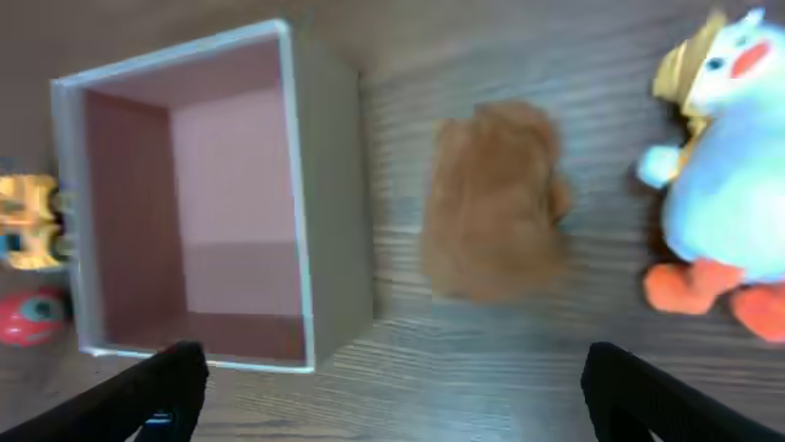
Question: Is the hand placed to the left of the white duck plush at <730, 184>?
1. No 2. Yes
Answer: 2.

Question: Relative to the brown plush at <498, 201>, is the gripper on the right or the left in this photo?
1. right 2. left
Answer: 2.

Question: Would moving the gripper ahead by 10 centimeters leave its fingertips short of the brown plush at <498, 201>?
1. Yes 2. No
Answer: 1.

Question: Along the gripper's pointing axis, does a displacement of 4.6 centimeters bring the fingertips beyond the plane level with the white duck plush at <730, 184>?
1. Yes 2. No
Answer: 2.

